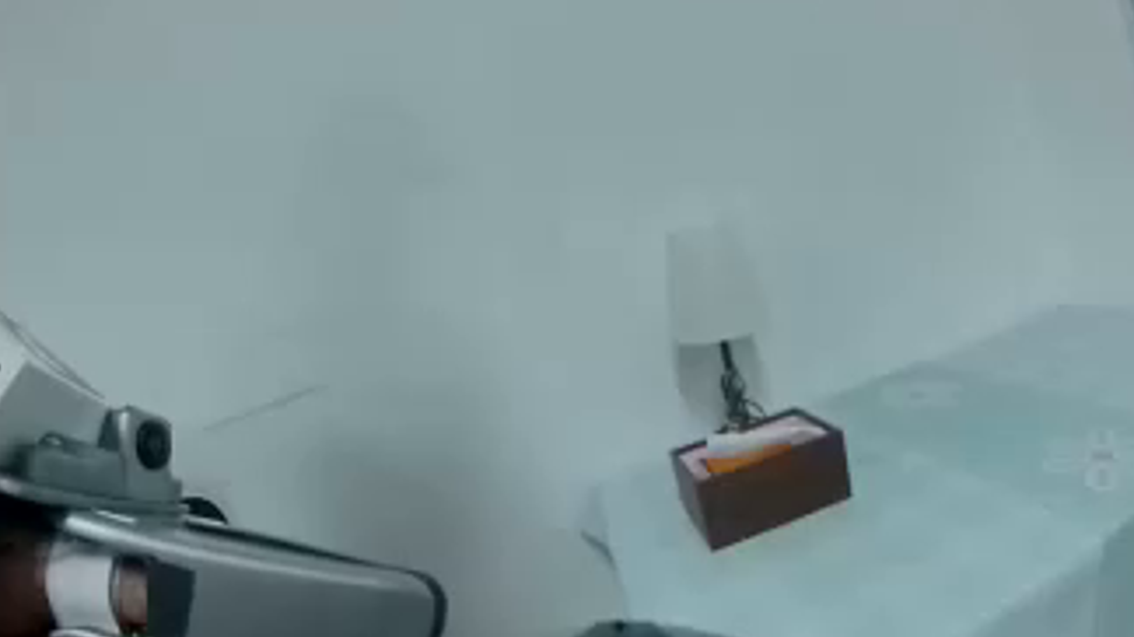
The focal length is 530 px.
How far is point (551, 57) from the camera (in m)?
0.829
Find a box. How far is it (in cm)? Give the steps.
Position in the image: (799, 481)
Edges: (687, 503), (840, 442)
Size in pixels = √((840 - 687)² + (503 - 442)²) = 165 px
Real size ≈ 20.5 cm
Distance from the camera = focal length · real size / size in pixels = 530 · 20.5 / 165 = 65.8 cm
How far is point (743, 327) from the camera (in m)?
0.759
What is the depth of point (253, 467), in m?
0.801
